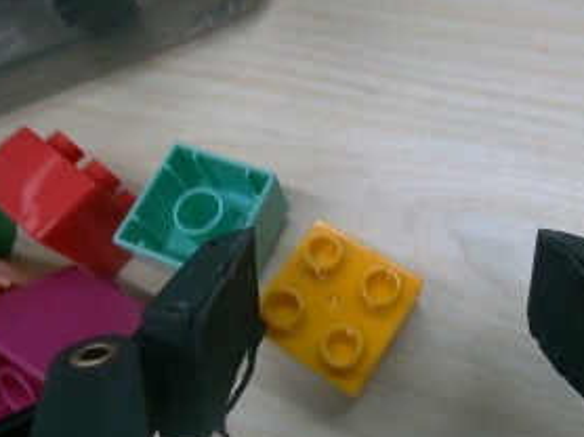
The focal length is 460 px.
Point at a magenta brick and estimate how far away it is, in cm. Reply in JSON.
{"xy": [30, 328], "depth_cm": 10.1}
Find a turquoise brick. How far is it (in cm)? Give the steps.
Location: (204, 206)
Opposite edges: (142, 194), (278, 237)
Size in the image = sqrt((278 - 142)^2 + (237 - 194)^2) = 143 px
Actual size ≈ 3.8 cm
Distance = focal length * actual size / size in the image = 460 * 3.8 / 143 = 12.2 cm
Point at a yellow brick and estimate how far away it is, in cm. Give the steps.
Location: (341, 305)
Opposite edges: (277, 271), (392, 341)
Size in the image = sqrt((392 - 277)^2 + (341 - 271)^2) = 135 px
Actual size ≈ 3.2 cm
Distance = focal length * actual size / size in the image = 460 * 3.2 / 135 = 10.9 cm
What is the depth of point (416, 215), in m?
0.137
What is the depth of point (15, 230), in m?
0.143
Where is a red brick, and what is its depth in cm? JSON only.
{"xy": [51, 192], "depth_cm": 11.1}
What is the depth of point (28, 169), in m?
0.114
